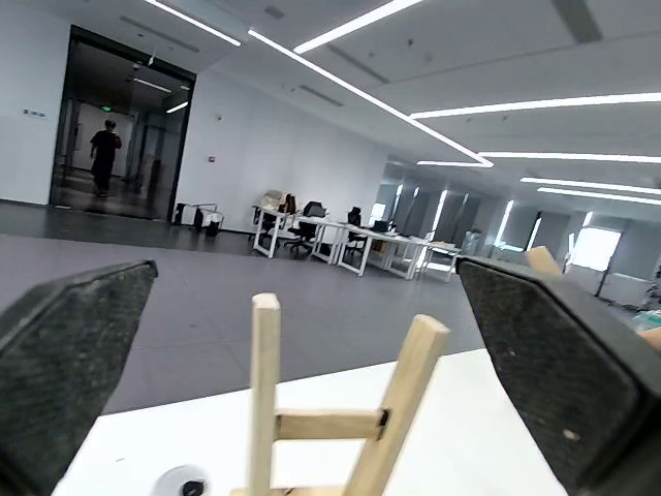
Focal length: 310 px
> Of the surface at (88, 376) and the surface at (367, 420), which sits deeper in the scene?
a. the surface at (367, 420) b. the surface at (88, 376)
a. the surface at (367, 420)
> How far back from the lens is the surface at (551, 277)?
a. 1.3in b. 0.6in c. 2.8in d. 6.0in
c. 2.8in
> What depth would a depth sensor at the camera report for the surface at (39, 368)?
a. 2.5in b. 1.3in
a. 2.5in
